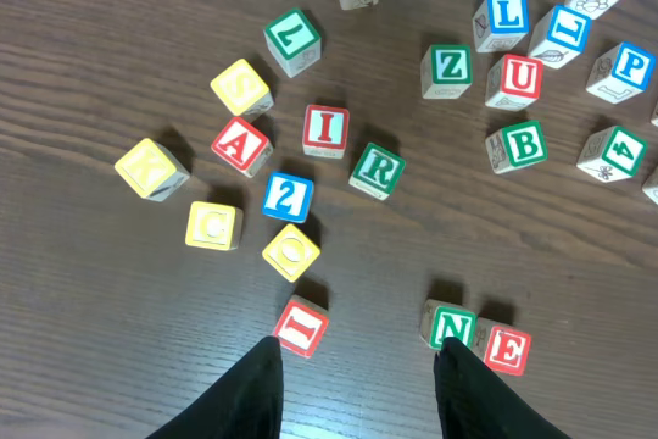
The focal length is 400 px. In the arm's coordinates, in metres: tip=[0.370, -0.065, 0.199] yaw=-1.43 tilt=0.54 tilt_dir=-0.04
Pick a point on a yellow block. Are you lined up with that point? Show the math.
Yellow block: at (293, 251)
Spot straight below the gripper: (324, 284)
Offset right in the image: about -0.023 m
Offset up in the image: about 0.024 m
Image right, in the arm's axes = (cos(yaw), sin(yaw)) = (cos(-1.43), sin(-1.43)) = (0.140, -0.990)
Image up, in the arm's axes = (-sin(yaw), cos(yaw)) = (0.990, 0.140)
Move = offset right * image right + offset up * image up = -0.023 * (0.140, -0.990) + 0.024 * (0.990, 0.140) = (0.021, 0.026) m
Target = tip + move = (0.370, -0.065) + (0.021, 0.026) = (0.391, -0.039) m
Length of the move = sqrt(0.021^2 + 0.026^2) = 0.033 m
Lined up (within 0.02 m)? 0.033 >= 0.02, so no
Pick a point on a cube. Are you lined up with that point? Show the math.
Cube: at (293, 35)
Spot straight below the gripper: (324, 284)
Offset right in the image: about -0.027 m
Offset up in the image: about 0.175 m
Image right, in the arm's axes = (cos(yaw), sin(yaw)) = (cos(-1.43), sin(-1.43)) = (0.140, -0.990)
Image up, in the arm's axes = (-sin(yaw), cos(yaw)) = (0.990, 0.140)
Move = offset right * image right + offset up * image up = -0.027 * (0.140, -0.990) + 0.175 * (0.990, 0.140) = (0.169, 0.051) m
Target = tip + move = (0.370, -0.065) + (0.169, 0.051) = (0.539, -0.014) m
Length of the move = sqrt(0.169^2 + 0.051^2) = 0.177 m
Lined up (within 0.02 m)? 0.177 >= 0.02, so no
